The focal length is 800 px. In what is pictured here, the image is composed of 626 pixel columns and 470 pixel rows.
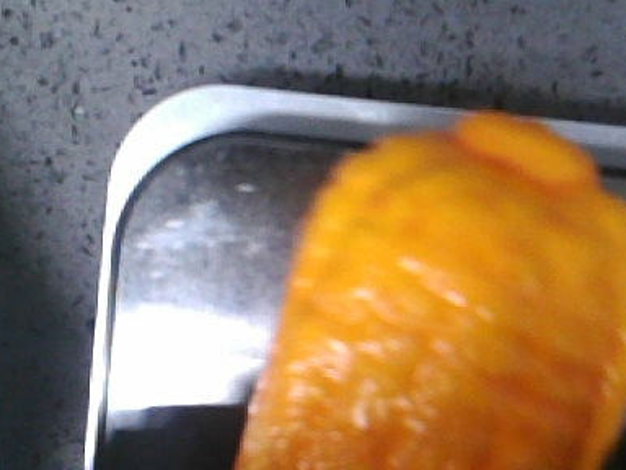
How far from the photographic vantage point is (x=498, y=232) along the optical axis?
93mm

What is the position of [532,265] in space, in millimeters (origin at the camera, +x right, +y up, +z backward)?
(25, -3, -92)

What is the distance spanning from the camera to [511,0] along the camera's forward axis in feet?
0.52

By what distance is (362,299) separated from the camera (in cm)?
9.5

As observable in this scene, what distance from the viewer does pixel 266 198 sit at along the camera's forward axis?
4.93 inches

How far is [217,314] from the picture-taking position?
12.6cm

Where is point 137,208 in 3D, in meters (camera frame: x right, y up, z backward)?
(-0.027, 0.004, -0.126)

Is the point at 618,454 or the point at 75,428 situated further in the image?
the point at 75,428

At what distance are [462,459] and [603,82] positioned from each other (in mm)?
97

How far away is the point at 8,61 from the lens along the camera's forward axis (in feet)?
0.54

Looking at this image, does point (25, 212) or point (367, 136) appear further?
point (25, 212)

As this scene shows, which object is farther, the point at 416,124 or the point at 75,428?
the point at 75,428

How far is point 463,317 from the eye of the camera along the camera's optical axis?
0.299 feet

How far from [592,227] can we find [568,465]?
28 mm

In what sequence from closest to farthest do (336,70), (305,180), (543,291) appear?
(543,291)
(305,180)
(336,70)

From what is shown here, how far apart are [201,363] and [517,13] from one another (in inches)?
3.61

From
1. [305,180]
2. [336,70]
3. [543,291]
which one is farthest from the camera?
[336,70]

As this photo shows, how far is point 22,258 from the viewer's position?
0.17m

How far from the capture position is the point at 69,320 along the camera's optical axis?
0.539 ft

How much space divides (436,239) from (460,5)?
0.265ft

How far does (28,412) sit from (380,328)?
100 mm

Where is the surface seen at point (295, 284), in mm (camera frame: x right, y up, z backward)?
(-2, -7, -105)

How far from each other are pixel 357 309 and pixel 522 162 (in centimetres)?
2.8
